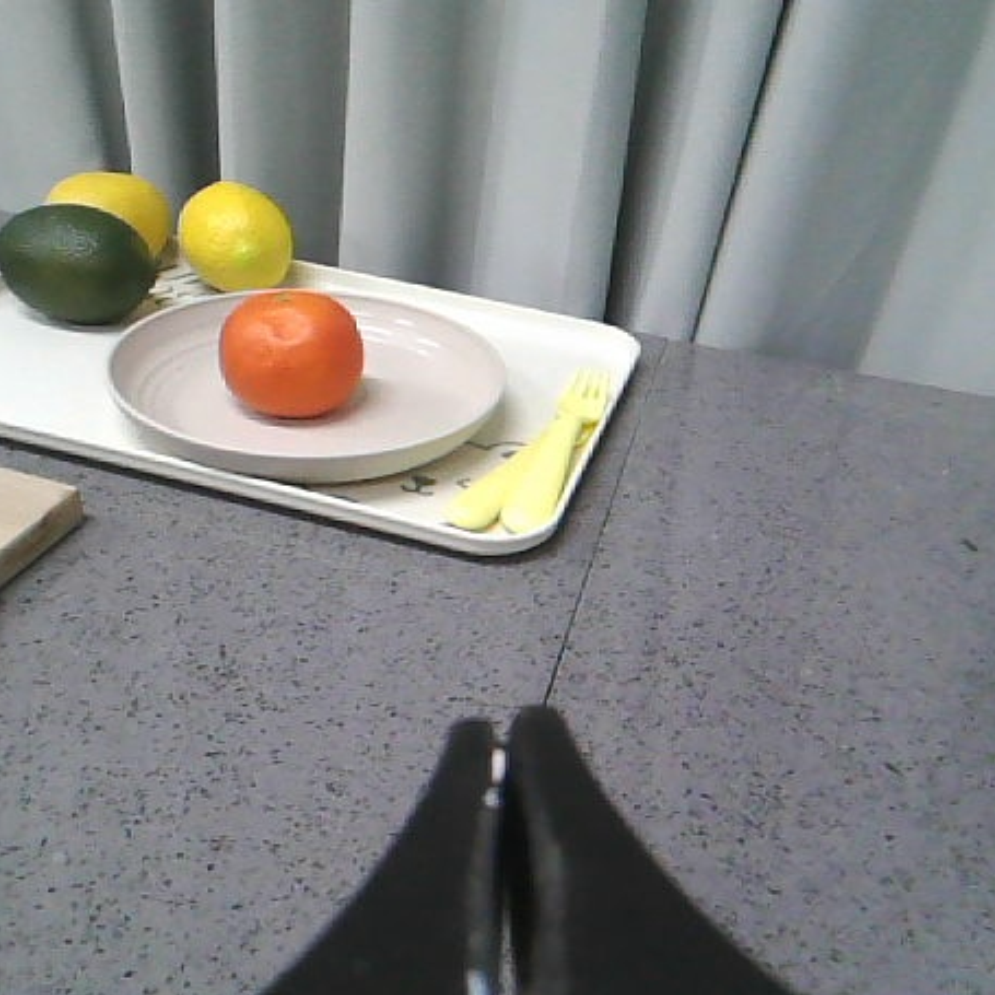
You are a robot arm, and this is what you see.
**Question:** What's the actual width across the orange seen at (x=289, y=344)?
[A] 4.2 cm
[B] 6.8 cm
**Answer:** [B] 6.8 cm

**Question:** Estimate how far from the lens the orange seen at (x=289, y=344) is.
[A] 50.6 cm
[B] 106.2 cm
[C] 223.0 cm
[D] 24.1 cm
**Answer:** [A] 50.6 cm

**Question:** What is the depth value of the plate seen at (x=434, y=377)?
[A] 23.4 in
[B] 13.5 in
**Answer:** [A] 23.4 in

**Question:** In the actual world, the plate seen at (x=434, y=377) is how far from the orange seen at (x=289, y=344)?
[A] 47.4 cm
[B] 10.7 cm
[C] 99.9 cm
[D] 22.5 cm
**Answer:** [B] 10.7 cm

